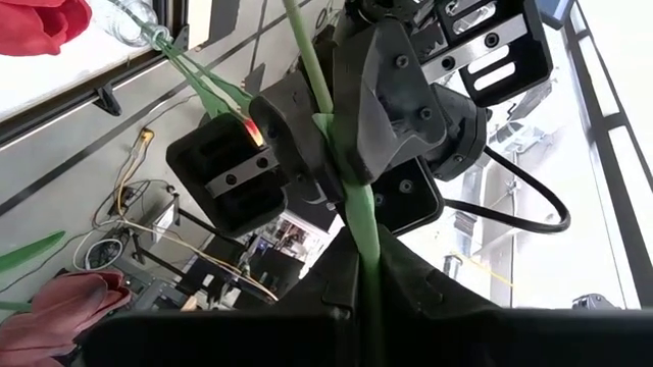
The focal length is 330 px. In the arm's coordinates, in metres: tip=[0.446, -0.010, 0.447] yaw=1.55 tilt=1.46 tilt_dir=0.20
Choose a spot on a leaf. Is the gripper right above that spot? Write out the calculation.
Leaf: at (7, 260)
Going straight down, the gripper lands at: (15, 56)
Offset right in the picture ≈ -0.132 m
Offset up in the picture ≈ -0.087 m
Picture right, in the arm's axes = (cos(yaw), sin(yaw)) = (cos(1.55), sin(1.55)) = (0.021, 1.000)
Picture up, in the arm's axes = (-sin(yaw), cos(yaw)) = (-1.000, 0.021)
Move = offset right · picture right + offset up · picture up = -0.132 · (0.021, 1.000) + (-0.087) · (-1.000, 0.021) = (0.084, -0.134) m
Target = tip + move = (0.446, -0.010) + (0.084, -0.134) = (0.530, -0.144) m
Length of the move = √(0.084² + (-0.134)²) = 0.158 m
Lined up (within 0.02 m)? 0.158 ≥ 0.02, so no
